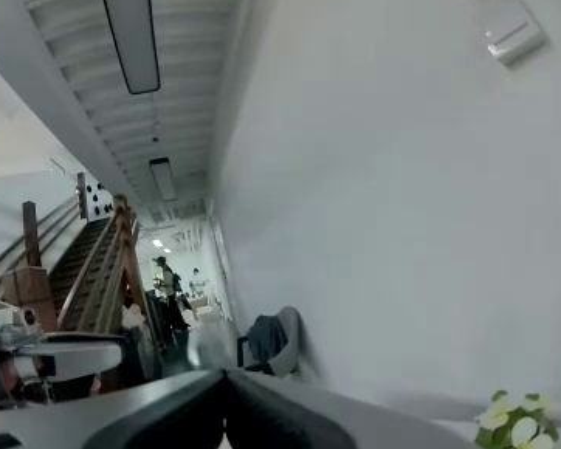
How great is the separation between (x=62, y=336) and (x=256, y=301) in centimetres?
199.5

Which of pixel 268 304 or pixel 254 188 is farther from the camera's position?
pixel 268 304

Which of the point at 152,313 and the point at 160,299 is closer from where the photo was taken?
the point at 152,313

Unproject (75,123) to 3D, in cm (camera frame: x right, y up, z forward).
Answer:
(-146.7, 82.1, 127.7)

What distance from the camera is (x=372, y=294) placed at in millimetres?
695

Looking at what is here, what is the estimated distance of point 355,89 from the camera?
0.61 meters

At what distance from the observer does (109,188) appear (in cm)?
238.0

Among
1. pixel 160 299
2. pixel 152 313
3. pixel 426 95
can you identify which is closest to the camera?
pixel 426 95

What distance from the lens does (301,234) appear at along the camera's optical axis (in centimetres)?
107.6

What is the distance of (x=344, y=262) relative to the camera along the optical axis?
2.651 ft

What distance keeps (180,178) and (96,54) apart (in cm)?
236.0

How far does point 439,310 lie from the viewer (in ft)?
1.59

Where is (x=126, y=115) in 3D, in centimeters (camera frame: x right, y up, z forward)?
(-132.2, 103.0, 173.4)

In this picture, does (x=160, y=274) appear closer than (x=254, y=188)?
No

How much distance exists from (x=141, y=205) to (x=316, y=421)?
4353mm

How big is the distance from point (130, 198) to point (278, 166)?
3039mm

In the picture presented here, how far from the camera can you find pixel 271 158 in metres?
1.22

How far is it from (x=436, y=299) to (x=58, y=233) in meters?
4.65

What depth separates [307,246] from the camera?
1047mm

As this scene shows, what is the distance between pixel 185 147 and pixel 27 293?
2.38 metres

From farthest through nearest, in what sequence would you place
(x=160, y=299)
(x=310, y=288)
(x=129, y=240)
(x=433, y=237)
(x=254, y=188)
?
(x=160, y=299) → (x=129, y=240) → (x=254, y=188) → (x=310, y=288) → (x=433, y=237)

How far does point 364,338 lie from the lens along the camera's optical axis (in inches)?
29.19

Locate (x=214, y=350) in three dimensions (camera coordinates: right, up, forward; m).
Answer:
(-0.957, -1.934, 3.149)
